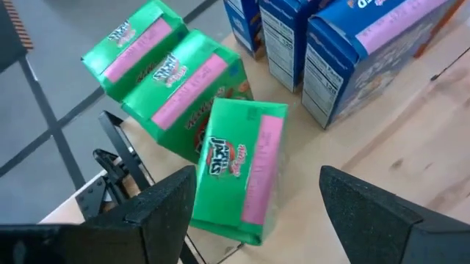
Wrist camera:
The way the green cereal box @ (200, 74) must go, vertically in the frame, to land at the blue cereal box @ (368, 34) is up.
In the photo, the green cereal box @ (200, 74) appears, relative to the blue cereal box @ (368, 34), more to the left.
